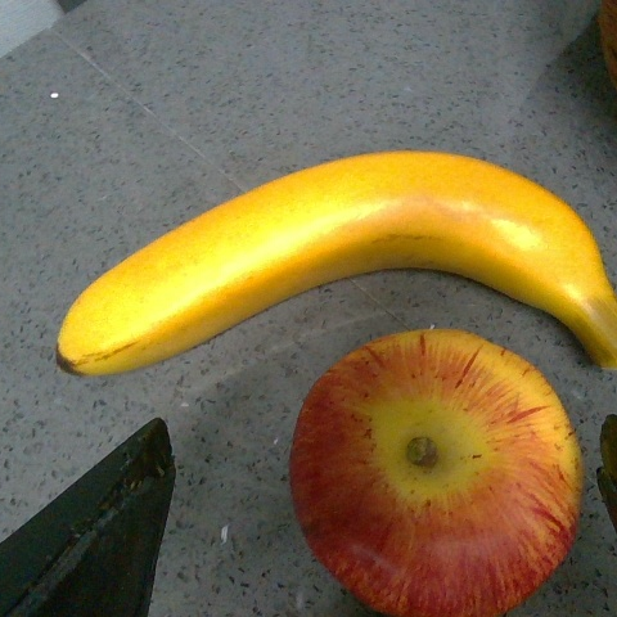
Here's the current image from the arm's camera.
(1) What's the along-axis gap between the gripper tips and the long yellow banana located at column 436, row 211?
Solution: Approximately 0.079 metres.
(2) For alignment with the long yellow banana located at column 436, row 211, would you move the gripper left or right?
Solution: Right.
